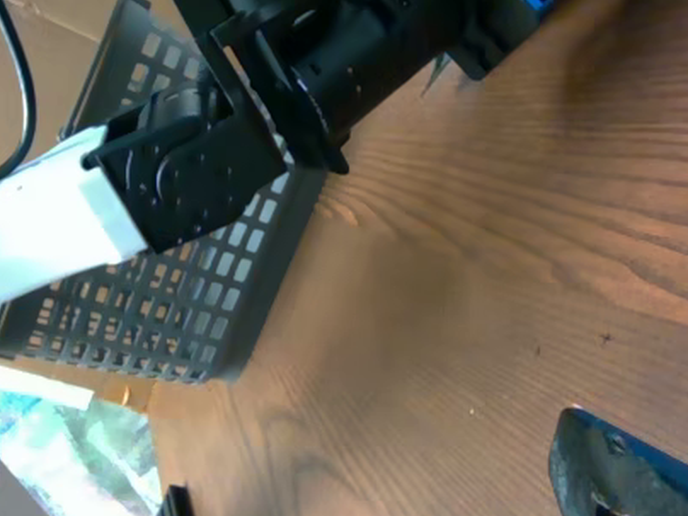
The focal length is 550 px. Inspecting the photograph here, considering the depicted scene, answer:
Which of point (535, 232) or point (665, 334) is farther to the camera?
point (535, 232)

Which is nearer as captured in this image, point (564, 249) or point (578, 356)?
point (578, 356)

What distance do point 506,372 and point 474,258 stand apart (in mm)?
87

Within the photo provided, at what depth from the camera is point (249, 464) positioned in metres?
0.556

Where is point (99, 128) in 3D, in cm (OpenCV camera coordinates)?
(-12.1, -6.5, 26.0)

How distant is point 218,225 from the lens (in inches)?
9.92

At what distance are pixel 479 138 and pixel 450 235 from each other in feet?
0.251

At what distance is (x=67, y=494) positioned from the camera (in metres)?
0.996

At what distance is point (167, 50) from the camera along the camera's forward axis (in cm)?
52.8

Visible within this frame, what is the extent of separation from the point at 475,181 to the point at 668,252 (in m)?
0.156

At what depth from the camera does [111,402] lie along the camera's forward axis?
998 mm

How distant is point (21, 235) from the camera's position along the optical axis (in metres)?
0.238

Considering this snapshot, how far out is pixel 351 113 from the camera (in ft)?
0.841

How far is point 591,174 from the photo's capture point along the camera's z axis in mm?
327

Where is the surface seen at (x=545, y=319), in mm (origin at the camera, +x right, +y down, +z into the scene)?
(107, 33, 316)

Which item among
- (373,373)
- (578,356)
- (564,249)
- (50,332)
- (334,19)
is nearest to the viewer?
(334,19)

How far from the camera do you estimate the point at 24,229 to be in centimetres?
23.7

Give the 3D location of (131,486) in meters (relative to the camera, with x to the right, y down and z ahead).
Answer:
(-0.419, 0.453, 1.043)

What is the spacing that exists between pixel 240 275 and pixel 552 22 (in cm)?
38.4

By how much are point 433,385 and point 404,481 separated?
6.3cm

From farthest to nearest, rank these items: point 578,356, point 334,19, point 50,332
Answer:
point 50,332, point 578,356, point 334,19

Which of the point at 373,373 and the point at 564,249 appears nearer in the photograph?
the point at 564,249

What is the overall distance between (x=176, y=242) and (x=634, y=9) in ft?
0.966
